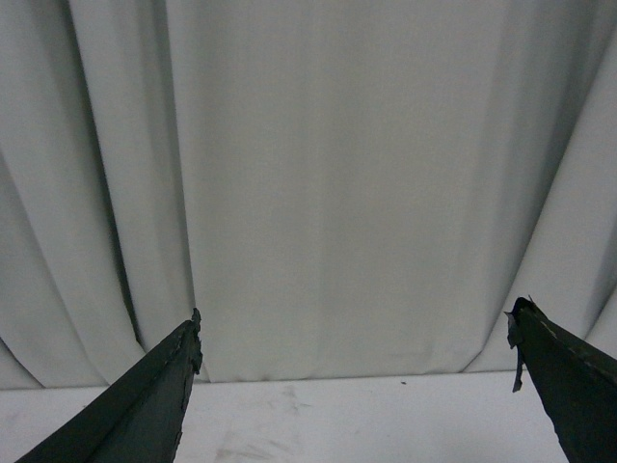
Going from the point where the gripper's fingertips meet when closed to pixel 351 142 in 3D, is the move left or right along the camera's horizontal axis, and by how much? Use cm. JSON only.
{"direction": "right", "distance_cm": 2.8}

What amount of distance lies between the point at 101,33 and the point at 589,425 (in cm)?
33.6

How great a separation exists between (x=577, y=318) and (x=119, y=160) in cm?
50.9

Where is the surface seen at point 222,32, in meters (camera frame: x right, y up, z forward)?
(-0.063, 0.149, 0.279)

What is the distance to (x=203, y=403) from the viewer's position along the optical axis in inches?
18.40

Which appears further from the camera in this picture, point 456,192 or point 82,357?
point 82,357

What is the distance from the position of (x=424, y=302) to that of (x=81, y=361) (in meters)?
0.409

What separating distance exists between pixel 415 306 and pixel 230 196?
0.232 m

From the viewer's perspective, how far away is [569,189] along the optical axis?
1.123 ft

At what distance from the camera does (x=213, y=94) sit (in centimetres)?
29.8

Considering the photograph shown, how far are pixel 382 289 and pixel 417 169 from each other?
13.7cm

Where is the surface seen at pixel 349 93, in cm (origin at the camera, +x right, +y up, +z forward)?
(3.2, 11.4, 30.5)

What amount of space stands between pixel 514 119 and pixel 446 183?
0.247 feet

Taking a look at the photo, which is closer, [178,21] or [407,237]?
[178,21]

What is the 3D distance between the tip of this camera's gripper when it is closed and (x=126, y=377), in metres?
0.051

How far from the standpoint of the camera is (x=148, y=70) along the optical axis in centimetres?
29.2

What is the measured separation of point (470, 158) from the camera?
33.5cm

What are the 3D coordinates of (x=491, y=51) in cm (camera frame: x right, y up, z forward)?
(14.0, 14.2, 29.3)

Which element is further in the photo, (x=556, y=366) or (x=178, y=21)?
(x=178, y=21)

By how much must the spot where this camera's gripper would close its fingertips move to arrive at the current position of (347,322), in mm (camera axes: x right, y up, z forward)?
(36, -75, 334)

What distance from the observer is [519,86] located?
12.16 inches

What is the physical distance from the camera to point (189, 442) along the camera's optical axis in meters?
0.422

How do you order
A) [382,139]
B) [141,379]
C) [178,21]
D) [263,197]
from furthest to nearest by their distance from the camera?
[263,197]
[382,139]
[178,21]
[141,379]

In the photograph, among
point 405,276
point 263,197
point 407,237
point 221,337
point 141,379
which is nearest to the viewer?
point 141,379

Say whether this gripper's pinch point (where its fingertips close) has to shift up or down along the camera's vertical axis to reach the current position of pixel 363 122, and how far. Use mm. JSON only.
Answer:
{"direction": "up", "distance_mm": 117}

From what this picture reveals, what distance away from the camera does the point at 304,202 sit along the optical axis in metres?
0.351

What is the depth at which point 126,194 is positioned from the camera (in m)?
0.333
